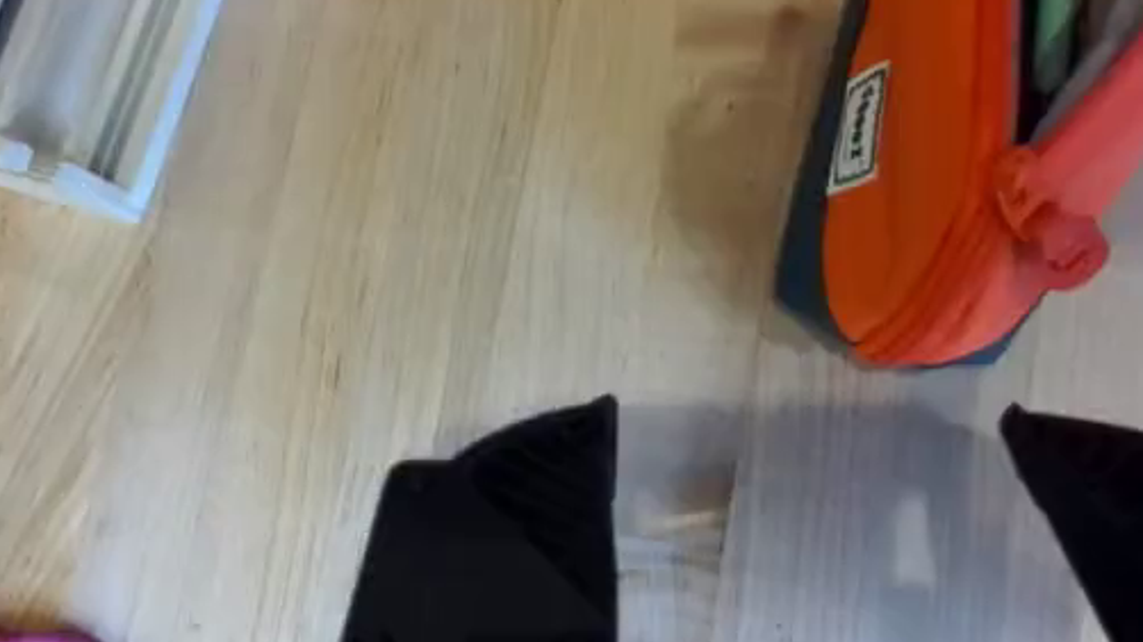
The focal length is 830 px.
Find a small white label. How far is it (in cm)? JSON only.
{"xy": [859, 142], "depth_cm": 25.1}
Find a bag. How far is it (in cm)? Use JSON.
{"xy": [943, 215], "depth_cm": 21.4}
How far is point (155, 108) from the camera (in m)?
0.314
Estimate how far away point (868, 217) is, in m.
0.242
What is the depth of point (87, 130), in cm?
30.8
